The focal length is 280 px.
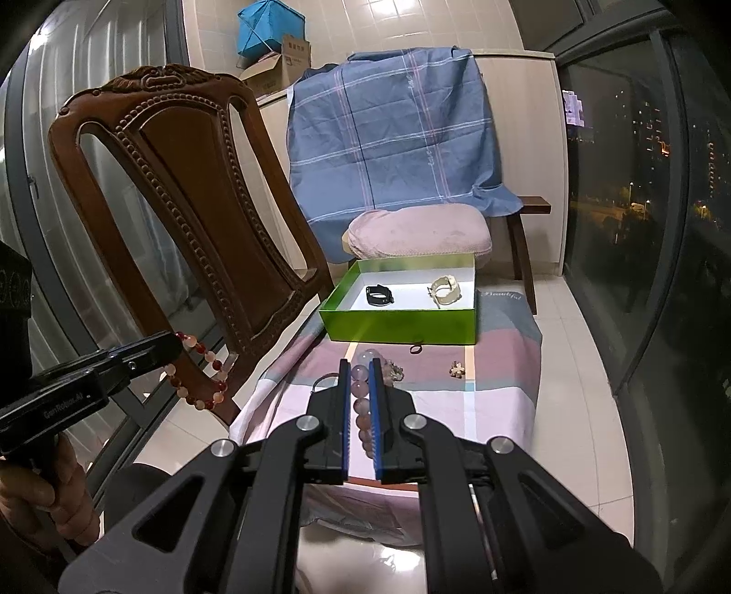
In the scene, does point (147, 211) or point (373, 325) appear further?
point (147, 211)

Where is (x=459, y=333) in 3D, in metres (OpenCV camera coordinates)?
(0.155, 0.058, 0.426)

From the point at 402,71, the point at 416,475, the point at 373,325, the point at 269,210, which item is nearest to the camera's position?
the point at 416,475

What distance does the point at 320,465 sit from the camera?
0.209 ft

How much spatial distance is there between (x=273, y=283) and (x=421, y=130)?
3.125 ft

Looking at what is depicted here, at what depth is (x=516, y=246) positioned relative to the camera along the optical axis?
98.1cm

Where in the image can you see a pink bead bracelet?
(361, 401)

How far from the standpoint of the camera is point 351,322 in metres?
0.49

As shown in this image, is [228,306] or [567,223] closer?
[228,306]

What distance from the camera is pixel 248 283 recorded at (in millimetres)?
438

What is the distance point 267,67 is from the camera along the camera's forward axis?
1.02 m

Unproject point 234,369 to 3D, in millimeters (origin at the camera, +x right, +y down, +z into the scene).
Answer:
(-191, 110, 382)

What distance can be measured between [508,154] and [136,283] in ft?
4.28

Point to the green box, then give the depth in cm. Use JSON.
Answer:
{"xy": [398, 322], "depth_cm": 45.5}

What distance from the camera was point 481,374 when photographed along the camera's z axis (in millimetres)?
375

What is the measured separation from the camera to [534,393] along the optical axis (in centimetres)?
35.0

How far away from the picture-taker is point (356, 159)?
3.752ft

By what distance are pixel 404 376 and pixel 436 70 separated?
3.805 ft

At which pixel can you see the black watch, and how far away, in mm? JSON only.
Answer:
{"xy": [380, 295], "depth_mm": 610}

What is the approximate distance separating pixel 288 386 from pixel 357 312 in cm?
17.3
